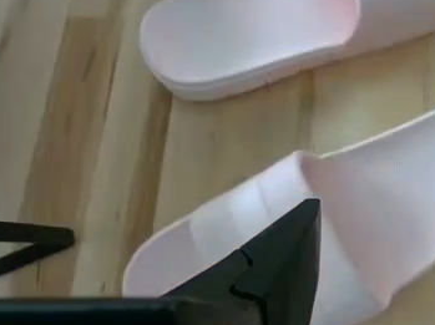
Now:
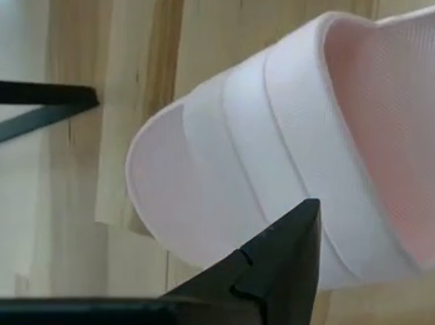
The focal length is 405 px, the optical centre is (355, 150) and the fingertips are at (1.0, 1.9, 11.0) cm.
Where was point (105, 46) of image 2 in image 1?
[87, 192]
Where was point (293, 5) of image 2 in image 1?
[251, 155]
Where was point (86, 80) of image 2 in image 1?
[64, 222]
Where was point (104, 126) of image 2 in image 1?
[78, 262]
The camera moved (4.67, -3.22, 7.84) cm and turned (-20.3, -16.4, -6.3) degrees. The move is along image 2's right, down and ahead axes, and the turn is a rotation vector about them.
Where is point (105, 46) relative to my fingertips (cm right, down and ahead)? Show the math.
Same point in image 1: (87, 192)
Lens distortion: small
With the camera's turn undone = (87, 192) rotated by (20.3, 16.4, 6.3) degrees = (230, 28)
Shift in x = 230 - 105 = 125 px
Pixels from centre = 230 - 355 = -125 px
Depth = (focal length × move right - pixels from centre × move ahead) / shift = (405 × 4.67 - (-125) × 7.84) / 125 = (1891.35 - (-980)) / 125 = 2871.35 / 125 = 23.0 cm
Right of the camera ≈ -14.4 cm
Down from the camera ≈ -6.0 cm
From the fingertips = (right, down, depth) - fingertips = (-14.4, -6.0, 23.0) - (1.0, 1.9, 11.0) = (-15.4, -7.9, 12.0) cm
Would the fingertips close on that exact spot? no
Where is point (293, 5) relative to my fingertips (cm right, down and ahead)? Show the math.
Same point in image 1: (251, 155)
Lens distortion: small
With the camera's turn undone = (251, 155) rotated by (20.3, 16.4, 6.3) degrees = (376, 2)
Shift in x = 376 - 293 = 83 px
Pixels from centre = 376 - 355 = 21 px
Depth = (focal length × move right - pixels from centre × move ahead) / shift = (405 × 4.67 - 21 × 7.84) / 83 = (1891.35 - 164.64) / 83 = 1726.71 / 83 = 20.8 cm
Right of the camera = (x - centre x) × depth / focal length = (293 - 355) × 20.8 / 405 = -3.2 cm
Down from the camera = (y - centre y) × depth / focal length = (5 - 150) × 20.8 / 405 = -7.4 cm
From the fingertips = (right, down, depth) - fingertips = (-3.2, -7.4, 20.8) - (1.0, 1.9, 11.0) = (-4.2, -9.3, 9.8) cm
Would the fingertips close on that exact spot? no
